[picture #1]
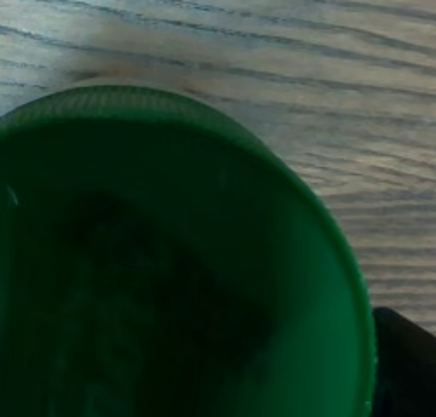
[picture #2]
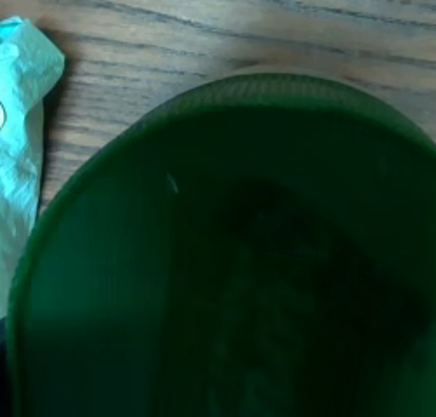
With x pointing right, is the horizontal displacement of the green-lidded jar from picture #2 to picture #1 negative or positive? negative
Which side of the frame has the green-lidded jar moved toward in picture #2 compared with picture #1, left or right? right
